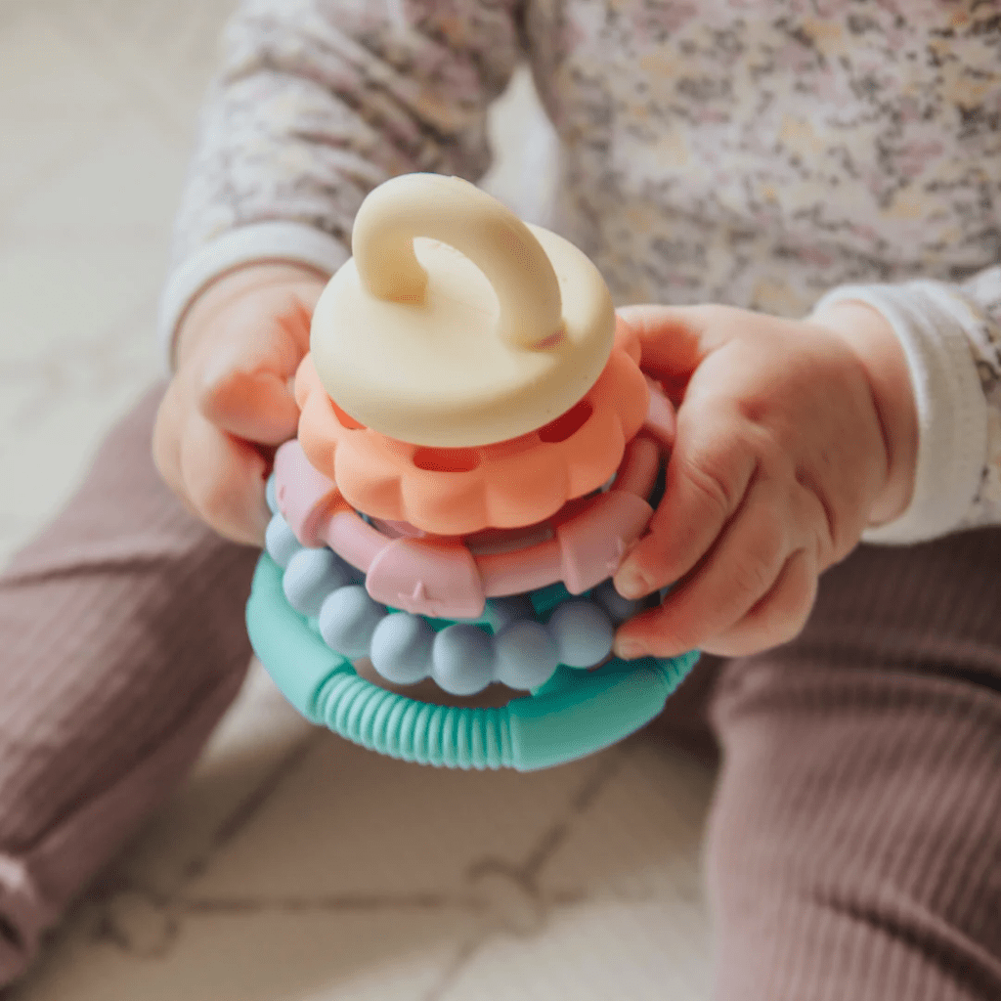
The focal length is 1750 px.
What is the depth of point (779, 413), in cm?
39.7
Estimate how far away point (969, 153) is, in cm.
47.7
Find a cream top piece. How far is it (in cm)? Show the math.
Pixel: (457, 318)
Edges: (323, 293), (611, 347)
Size in the image = √((611 - 323)² + (347 - 293)²) = 293 px
Actual size ≈ 5.6 cm
Depth = focal length · actual size / size in the image = 1750 · 5.6 / 293 = 33.4 cm
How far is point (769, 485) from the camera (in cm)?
38.9
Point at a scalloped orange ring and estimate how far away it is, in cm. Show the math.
Pixel: (482, 467)
Edges: (320, 470), (668, 405)
Size in the image = √((668 - 320)² + (470 - 405)²) = 354 px
Actual size ≈ 7.0 cm
Depth = focal length · actual size / size in the image = 1750 · 7.0 / 354 = 34.6 cm
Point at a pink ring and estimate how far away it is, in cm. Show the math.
Pixel: (478, 554)
Edges: (301, 543), (647, 522)
Size in the image = √((647 - 301)² + (543 - 522)²) = 347 px
Actual size ≈ 7.0 cm
Depth = focal length · actual size / size in the image = 1750 · 7.0 / 347 = 35.3 cm
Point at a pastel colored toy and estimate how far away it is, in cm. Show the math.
Pixel: (463, 495)
Edges: (463, 182), (463, 766)
Size in the image = 766 - 182 = 584 px
Actual size ≈ 11.8 cm
Depth = focal length · actual size / size in the image = 1750 · 11.8 / 584 = 35.4 cm
